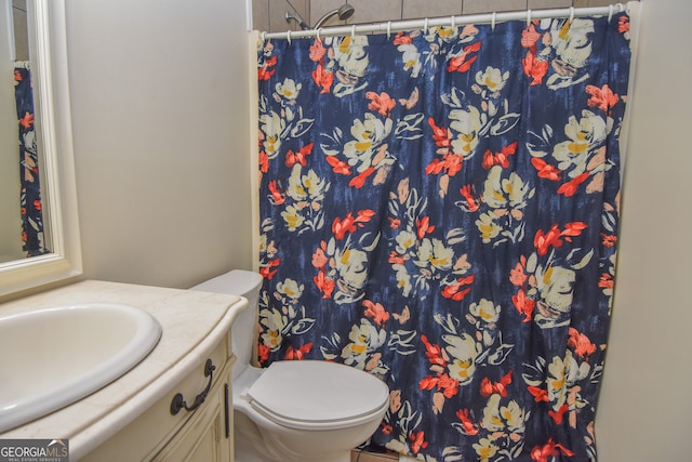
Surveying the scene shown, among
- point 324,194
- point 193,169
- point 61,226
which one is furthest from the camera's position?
point 324,194

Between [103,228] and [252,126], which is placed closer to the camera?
[103,228]

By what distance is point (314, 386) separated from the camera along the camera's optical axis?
4.35 ft

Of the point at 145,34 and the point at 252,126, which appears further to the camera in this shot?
the point at 252,126

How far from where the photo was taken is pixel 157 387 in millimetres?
497

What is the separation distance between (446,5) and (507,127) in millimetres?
1198

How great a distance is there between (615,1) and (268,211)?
5.91ft

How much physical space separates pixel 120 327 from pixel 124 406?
0.91 feet

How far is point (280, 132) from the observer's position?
163 cm

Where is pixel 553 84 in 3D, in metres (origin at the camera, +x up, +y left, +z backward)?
(0.55, -0.78, -1.35)

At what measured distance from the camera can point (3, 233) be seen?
0.77m

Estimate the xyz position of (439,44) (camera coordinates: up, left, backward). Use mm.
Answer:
(735, -370, -1420)

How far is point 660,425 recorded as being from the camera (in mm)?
992

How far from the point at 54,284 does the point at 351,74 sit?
125 centimetres

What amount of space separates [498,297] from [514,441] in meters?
0.61

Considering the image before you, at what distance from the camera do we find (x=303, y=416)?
116 cm

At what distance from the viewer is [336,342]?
5.34ft

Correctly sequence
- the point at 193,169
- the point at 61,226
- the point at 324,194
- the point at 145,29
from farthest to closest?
1. the point at 324,194
2. the point at 193,169
3. the point at 145,29
4. the point at 61,226

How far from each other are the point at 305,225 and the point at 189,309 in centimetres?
91

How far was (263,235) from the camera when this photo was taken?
1696 mm

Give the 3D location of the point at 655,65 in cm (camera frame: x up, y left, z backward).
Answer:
(54, -101, -117)

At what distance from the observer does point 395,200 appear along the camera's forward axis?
1.53m

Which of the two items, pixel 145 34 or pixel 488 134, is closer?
pixel 145 34
